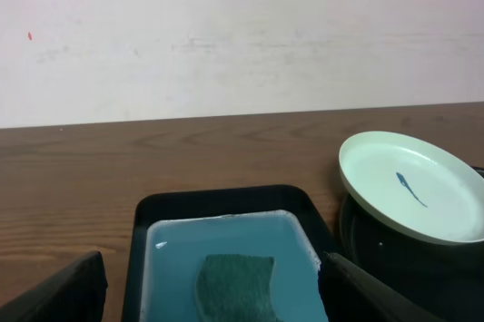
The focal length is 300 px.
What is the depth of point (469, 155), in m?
0.490
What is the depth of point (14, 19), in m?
0.487
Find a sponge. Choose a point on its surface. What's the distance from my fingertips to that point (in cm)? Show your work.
Where the fingertips would meet: at (210, 268), depth ≈ 9.5 cm
Sponge: at (236, 290), depth ≈ 24.1 cm
Forward = object depth - fingertip depth = 24.1 - 9.5 = 14.6 cm
Right of the fingertips ≈ 2.0 cm
Down from the fingertips ≈ 7.0 cm
Straight-line distance = √(forward² + right² + down²) = √(14.6² + 2.0² + 7.0²) = 16.3 cm
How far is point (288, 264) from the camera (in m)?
0.292
